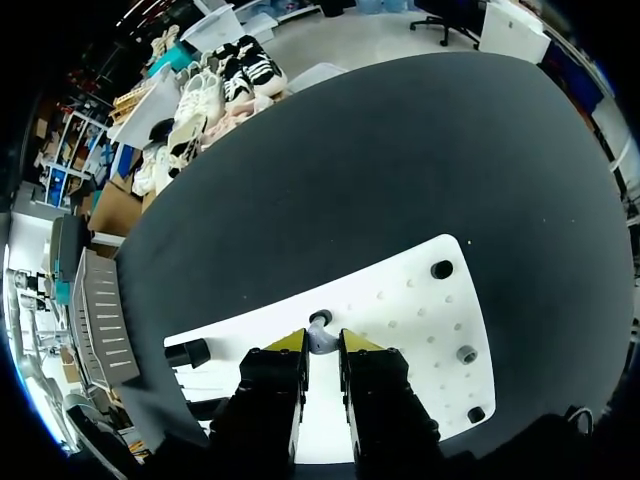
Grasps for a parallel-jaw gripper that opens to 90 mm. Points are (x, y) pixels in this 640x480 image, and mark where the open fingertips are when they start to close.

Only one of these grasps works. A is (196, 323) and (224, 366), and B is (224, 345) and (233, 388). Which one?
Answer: A

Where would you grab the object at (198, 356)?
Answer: [[201, 327], [210, 370]]

